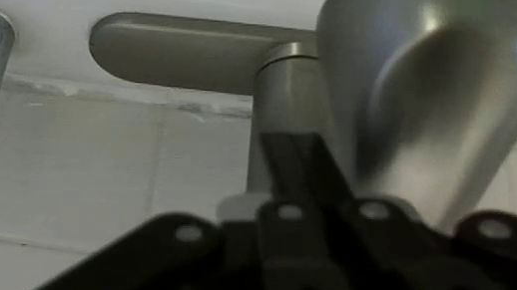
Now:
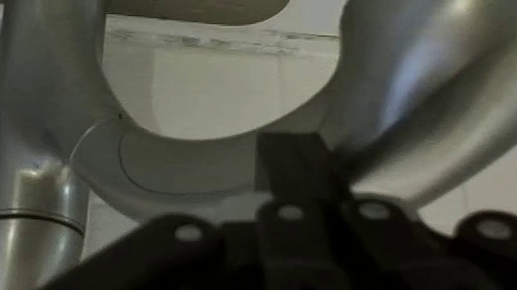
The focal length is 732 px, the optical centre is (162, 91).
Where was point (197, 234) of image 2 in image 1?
on the gripper
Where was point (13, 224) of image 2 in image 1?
out of view
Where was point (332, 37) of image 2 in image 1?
out of view
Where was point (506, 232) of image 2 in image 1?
on the gripper
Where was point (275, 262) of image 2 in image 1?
on the gripper
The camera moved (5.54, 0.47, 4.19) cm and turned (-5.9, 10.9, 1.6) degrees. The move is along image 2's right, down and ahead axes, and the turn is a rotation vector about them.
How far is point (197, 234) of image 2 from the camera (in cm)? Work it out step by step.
Same point in image 1: it moves with the camera, so can't triangulate
Depth ≈ 11.9 cm
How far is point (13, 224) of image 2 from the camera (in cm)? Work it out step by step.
Same point in image 1: out of view, so can't triangulate
Depth ≈ 31.8 cm
